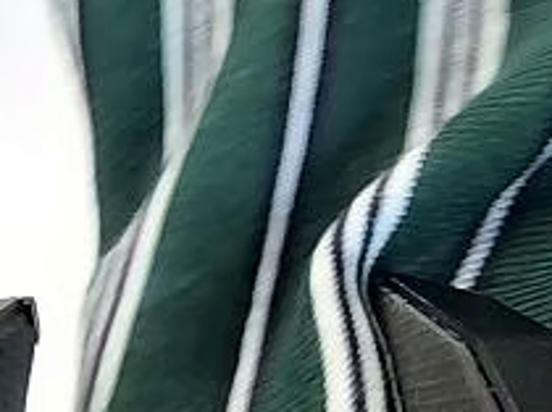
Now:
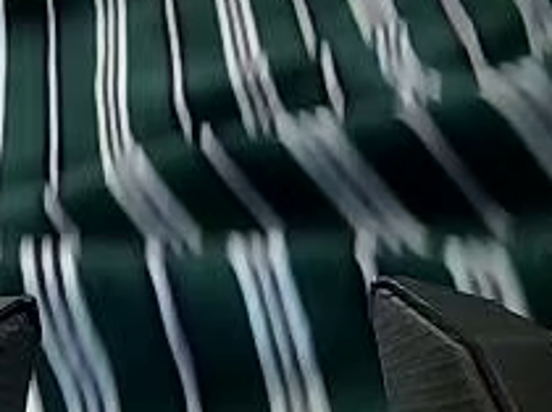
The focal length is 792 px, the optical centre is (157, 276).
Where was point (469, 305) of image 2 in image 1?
on the gripper
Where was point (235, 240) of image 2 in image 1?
moved
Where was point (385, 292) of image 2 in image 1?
on the gripper
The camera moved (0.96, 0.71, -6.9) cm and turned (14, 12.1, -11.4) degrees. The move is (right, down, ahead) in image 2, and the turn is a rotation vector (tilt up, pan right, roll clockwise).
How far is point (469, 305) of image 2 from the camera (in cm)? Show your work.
In image 1: it moves with the camera, so can't triangulate
Depth by eye: about 8.3 cm
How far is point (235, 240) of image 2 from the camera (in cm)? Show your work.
In image 1: it moved, so can't triangulate
Depth by eye: about 18.5 cm
